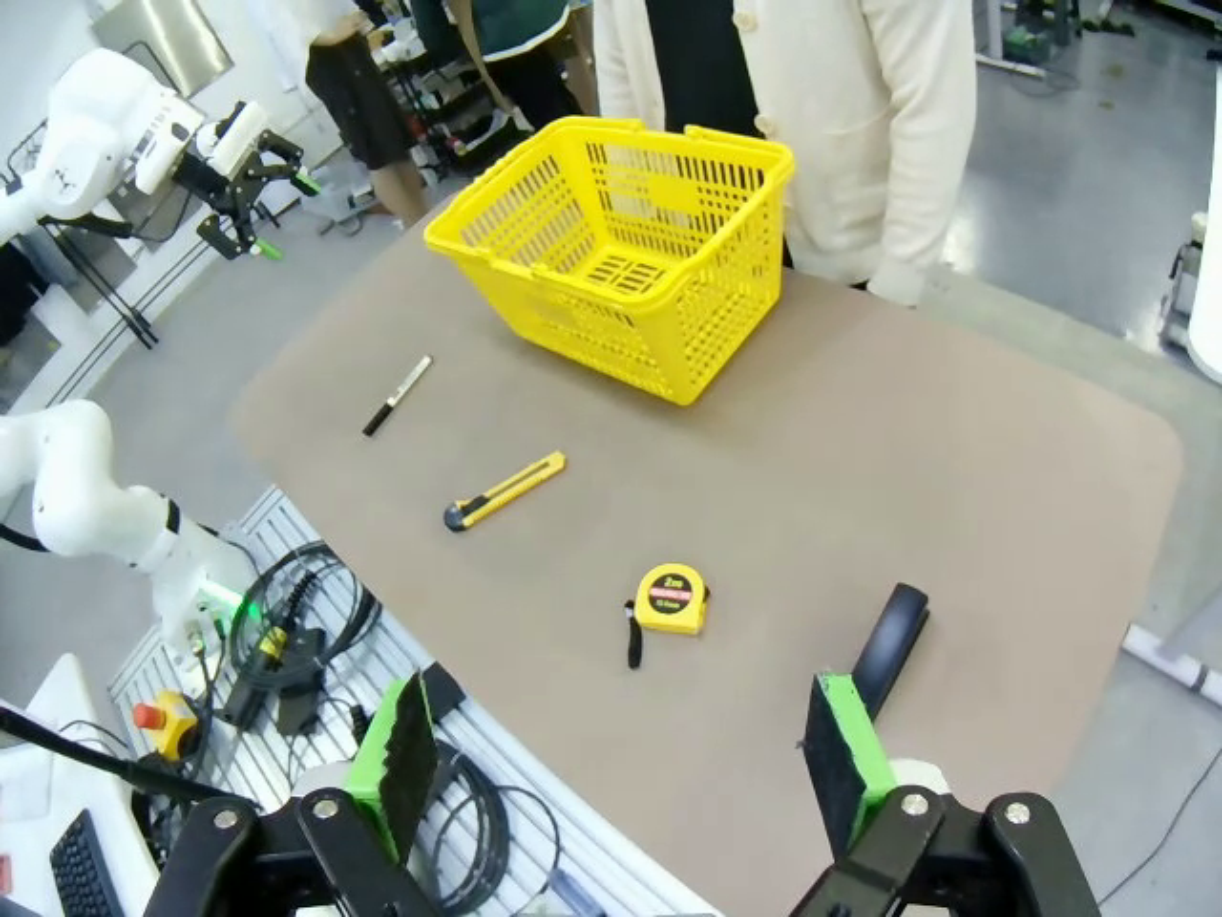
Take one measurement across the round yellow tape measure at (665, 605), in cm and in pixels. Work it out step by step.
True size: about 7.4 cm
Opposite edges: (630, 626), (704, 584)
Size in pixels = sqrt((704 - 630)^2 + (626 - 584)^2) = 85 px
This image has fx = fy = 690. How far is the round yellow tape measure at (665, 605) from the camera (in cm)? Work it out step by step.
Distance from the camera = focal length * true size / size in pixels = 690 * 7.4 / 85 = 60.1 cm
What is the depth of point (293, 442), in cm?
91.2
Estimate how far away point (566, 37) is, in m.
2.106
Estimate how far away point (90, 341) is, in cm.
326.7
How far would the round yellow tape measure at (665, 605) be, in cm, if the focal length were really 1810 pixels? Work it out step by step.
Distance from the camera = focal length * true size / size in pixels = 1810 * 7.4 / 85 = 157.6 cm
